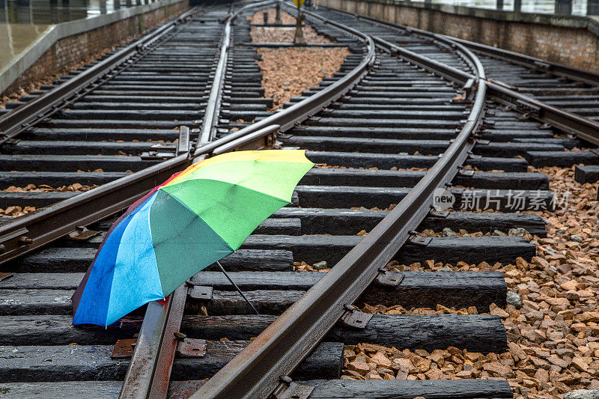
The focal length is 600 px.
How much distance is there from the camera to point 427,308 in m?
3.00

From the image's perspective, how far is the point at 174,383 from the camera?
222 centimetres

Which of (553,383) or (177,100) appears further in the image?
(177,100)

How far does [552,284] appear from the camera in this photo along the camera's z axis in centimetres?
330

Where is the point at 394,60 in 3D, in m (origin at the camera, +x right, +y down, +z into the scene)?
(1.79, -2.61, 11.27)

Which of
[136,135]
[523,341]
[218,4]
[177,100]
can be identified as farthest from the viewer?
[218,4]

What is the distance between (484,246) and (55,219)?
2520 millimetres

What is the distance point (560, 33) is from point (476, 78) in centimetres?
470

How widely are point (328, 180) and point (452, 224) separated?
1.14 m

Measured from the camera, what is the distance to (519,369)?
2541 mm

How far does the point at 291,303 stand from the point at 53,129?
4.15m

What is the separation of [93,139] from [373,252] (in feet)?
12.0

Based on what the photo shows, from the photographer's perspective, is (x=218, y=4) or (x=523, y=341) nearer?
(x=523, y=341)

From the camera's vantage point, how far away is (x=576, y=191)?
15.6 ft

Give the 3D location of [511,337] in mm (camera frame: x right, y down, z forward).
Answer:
(981, 637, 2779)

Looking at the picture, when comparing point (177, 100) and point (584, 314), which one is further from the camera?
point (177, 100)

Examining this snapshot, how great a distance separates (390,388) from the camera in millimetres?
2260

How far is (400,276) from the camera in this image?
10.1ft

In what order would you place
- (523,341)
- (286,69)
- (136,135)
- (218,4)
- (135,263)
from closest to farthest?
1. (135,263)
2. (523,341)
3. (136,135)
4. (286,69)
5. (218,4)

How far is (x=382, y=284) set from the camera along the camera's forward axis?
9.79ft

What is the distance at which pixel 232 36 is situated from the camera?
14.5 metres

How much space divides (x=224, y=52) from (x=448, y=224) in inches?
307

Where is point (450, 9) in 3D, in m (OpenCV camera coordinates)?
(4.48, -5.64, 17.84)
